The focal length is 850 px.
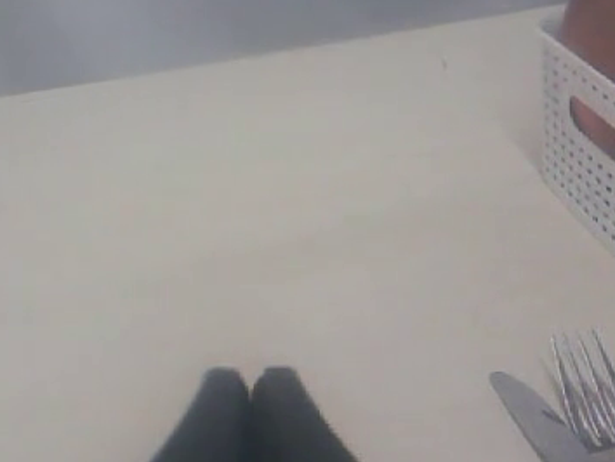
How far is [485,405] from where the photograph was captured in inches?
14.28

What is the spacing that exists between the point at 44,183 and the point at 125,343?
0.590 ft

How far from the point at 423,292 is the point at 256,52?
389 millimetres

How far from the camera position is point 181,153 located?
565 millimetres

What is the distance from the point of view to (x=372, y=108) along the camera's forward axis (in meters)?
0.591

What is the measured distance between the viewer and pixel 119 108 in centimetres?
63.2

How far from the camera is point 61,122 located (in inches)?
24.44

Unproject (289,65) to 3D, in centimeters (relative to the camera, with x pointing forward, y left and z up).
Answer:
(66.8, 1.4, 13.0)

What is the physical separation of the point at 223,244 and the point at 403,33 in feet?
0.994

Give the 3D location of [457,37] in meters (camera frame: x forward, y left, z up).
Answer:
(0.678, -0.117, 0.152)

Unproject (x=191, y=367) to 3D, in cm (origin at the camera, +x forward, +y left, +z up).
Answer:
(39.6, 5.4, -6.4)

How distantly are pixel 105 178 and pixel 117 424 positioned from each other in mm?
218

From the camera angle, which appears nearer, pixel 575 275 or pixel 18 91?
pixel 575 275

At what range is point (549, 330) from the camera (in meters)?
0.398

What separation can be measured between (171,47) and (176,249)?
319 millimetres

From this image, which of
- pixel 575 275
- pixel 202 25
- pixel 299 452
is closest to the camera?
pixel 299 452

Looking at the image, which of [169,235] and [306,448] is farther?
[169,235]

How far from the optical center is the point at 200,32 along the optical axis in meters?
0.736

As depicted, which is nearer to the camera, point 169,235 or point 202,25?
point 169,235

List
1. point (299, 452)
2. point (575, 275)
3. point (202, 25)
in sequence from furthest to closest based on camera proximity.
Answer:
point (202, 25) → point (575, 275) → point (299, 452)

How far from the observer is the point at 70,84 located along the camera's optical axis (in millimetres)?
739

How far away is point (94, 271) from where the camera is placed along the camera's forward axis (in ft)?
1.520

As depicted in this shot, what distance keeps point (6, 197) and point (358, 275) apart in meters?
0.244
